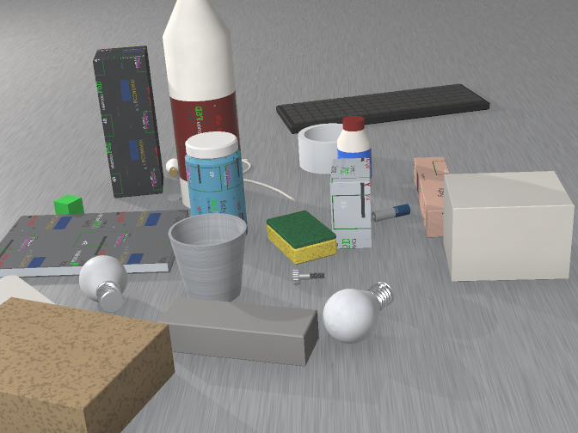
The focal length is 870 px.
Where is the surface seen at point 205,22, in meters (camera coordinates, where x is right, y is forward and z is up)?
(-0.105, 1.100, 0.245)

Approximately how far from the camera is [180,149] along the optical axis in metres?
1.171

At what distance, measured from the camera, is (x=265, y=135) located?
1.468 meters

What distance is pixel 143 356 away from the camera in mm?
778

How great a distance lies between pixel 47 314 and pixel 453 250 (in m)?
0.431

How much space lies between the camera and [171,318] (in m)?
0.864

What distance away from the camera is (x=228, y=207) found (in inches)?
41.65

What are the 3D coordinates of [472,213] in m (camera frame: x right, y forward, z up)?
(0.197, 0.930, 0.003)

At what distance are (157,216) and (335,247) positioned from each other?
254 millimetres

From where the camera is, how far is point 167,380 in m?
0.823

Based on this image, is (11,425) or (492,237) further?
(492,237)

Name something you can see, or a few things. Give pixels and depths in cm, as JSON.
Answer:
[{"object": "cup", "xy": [212, 261], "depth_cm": 91.8}, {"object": "box", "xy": [129, 120], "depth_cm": 120.8}, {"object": "block", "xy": [242, 331], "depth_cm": 83.5}]

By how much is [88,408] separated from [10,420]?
0.083 m

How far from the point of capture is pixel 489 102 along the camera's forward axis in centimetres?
156.1

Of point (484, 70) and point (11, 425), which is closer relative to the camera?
point (11, 425)

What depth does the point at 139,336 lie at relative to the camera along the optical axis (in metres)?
0.797

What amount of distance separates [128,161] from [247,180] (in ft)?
0.567

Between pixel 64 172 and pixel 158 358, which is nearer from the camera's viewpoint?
pixel 158 358
